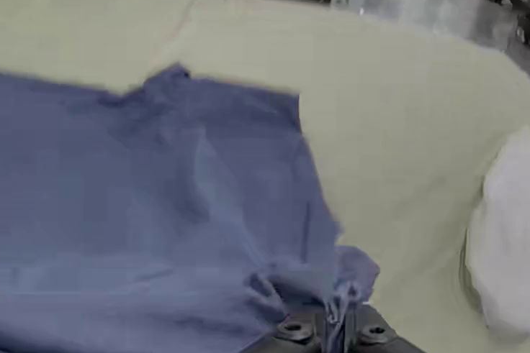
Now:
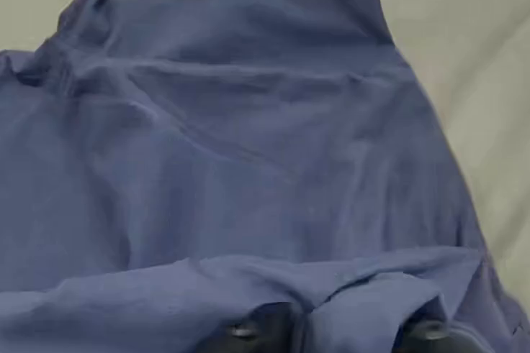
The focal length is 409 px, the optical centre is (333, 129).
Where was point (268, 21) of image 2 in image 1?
[250, 109]
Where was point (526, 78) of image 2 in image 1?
[363, 155]
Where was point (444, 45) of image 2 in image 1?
[327, 136]
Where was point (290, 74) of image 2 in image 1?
[256, 132]
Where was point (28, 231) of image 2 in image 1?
[122, 169]
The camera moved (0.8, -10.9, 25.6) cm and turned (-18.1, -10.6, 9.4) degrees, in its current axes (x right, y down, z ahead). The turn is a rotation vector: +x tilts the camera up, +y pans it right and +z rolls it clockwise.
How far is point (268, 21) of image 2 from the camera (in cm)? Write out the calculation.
Same point in image 1: (250, 109)
Lens distortion: small
With the camera's turn undone = (250, 109) rotated by (18.1, 10.6, -9.4) degrees = (311, -16)
Parallax in x = 311 - 268 = 43 px
Pixels from centre = 311 - 333 = -22 px
Depth = (focal length × move right - pixels from centre × move ahead) / parallax = (409 × 0.8 - (-22) × 25.6) / 43 = (327.2 - (-563.2)) / 43 = 890.4 / 43 = 20.7 cm
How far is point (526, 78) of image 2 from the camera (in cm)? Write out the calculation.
Same point in image 1: (363, 155)
Lens distortion: too large to triangulate
Depth by eye ≈ 22.3 cm
